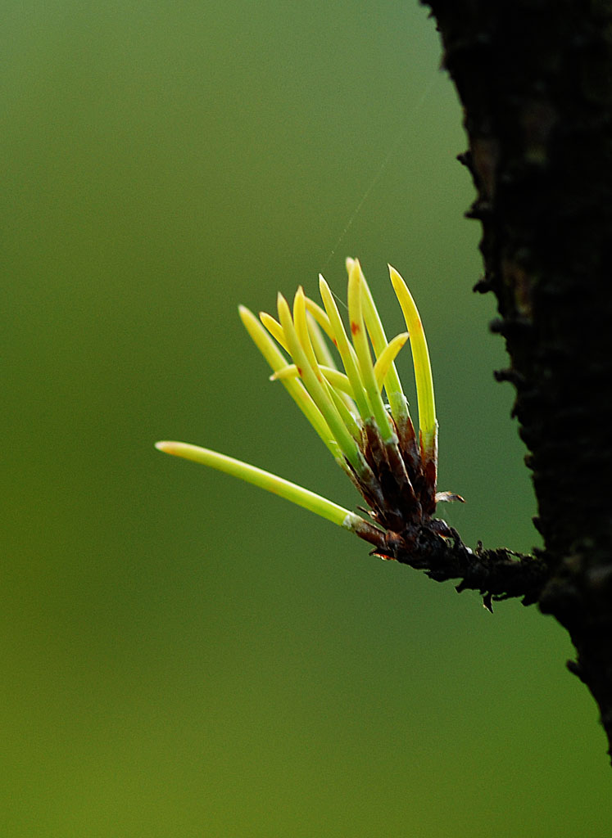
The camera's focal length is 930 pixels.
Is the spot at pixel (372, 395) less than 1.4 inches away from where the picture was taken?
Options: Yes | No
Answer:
No
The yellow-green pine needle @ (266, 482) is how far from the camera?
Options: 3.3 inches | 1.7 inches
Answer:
3.3 inches
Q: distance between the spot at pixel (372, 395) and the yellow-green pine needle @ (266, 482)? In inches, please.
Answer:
0.5 inches.
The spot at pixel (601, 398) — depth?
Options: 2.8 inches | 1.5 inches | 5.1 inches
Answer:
2.8 inches
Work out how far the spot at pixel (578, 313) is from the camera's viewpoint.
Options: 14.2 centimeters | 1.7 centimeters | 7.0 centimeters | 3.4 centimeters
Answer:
7.0 centimeters
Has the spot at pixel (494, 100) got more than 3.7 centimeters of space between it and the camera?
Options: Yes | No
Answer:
Yes
